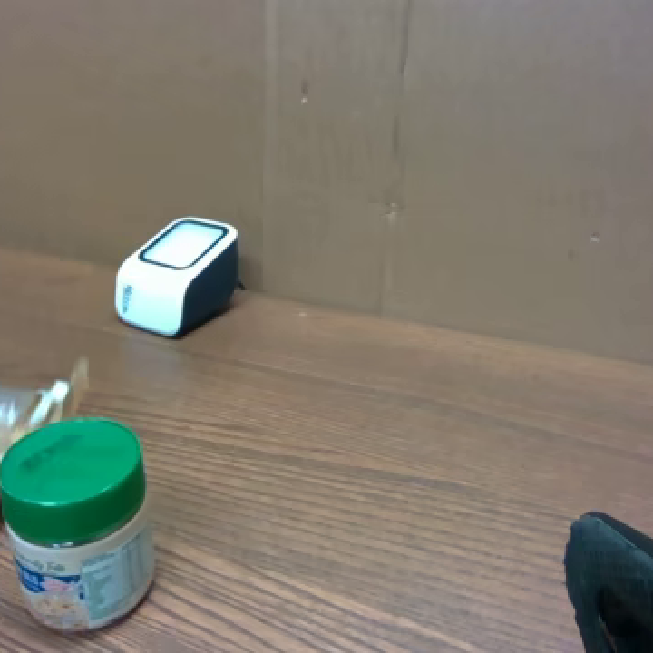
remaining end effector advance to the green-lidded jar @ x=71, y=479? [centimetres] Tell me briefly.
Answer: Around 13.9 cm forward.
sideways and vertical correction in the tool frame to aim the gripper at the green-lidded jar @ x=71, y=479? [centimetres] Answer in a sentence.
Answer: Move the gripper 9.8 cm to the left and 10.3 cm down.
